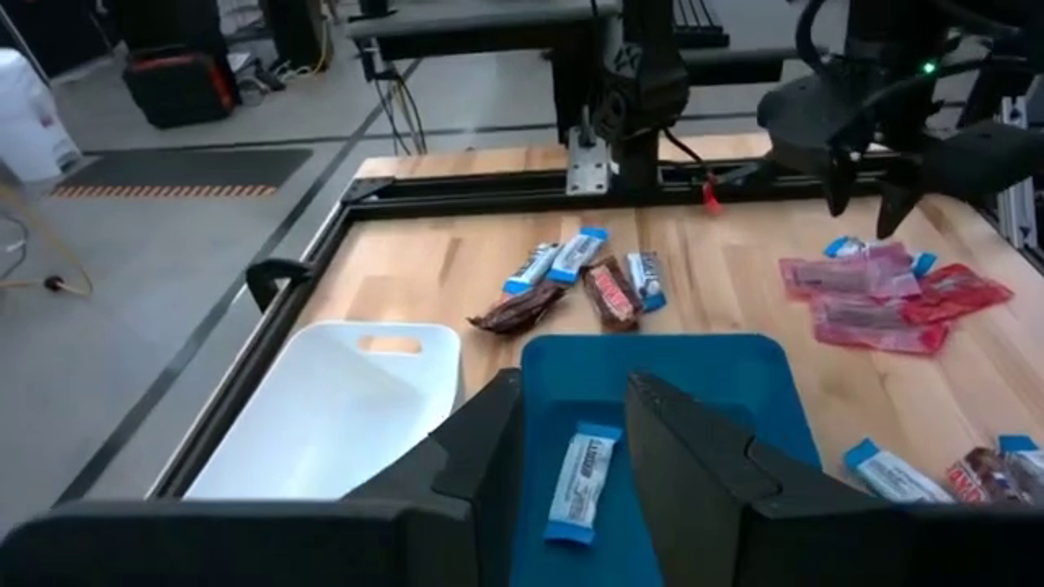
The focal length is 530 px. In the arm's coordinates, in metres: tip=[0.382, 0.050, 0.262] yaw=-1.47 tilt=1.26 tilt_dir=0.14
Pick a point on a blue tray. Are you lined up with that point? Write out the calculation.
Blue tray: pixel (729, 367)
Spot straight below the gripper: below the image
Error right in the image: about 0.116 m
Error up in the image: about 0.206 m
Image right, in the arm's axes = (cos(yaw), sin(yaw)) = (cos(-1.47), sin(-1.47)) = (0.101, -0.995)
Image up, in the arm's axes = (-sin(yaw), cos(yaw)) = (0.995, 0.101)
Move = error right * image right + error up * image up = 0.116 * (0.101, -0.995) + 0.206 * (0.995, 0.101) = (0.217, -0.095) m
New position = tip + move = (0.382, 0.050) + (0.217, -0.095) = (0.599, -0.045) m
Length of the move = sqrt(0.217^2 + (-0.095)^2) = 0.237 m
Lined up (within 0.02 m)? 0.237 >= 0.02, so no
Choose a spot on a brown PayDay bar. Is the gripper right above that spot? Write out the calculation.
Brown PayDay bar: pixel (607, 286)
Spot straight below the gripper: below the image
Error right in the image: about 0.039 m
Error up in the image: about 0.338 m
Image right, in the arm's axes = (cos(yaw), sin(yaw)) = (cos(-1.47), sin(-1.47)) = (0.101, -0.995)
Image up, in the arm's axes = (-sin(yaw), cos(yaw)) = (0.995, 0.101)
Move = error right * image right + error up * image up = 0.039 * (0.101, -0.995) + 0.338 * (0.995, 0.101) = (0.340, -0.005) m
New position = tip + move = (0.382, 0.050) + (0.340, -0.005) = (0.722, 0.045) m
Length of the move = sqrt(0.340^2 + (-0.005)^2) = 0.340 m
Lined up (within 0.02 m)? 0.340 >= 0.02, so no
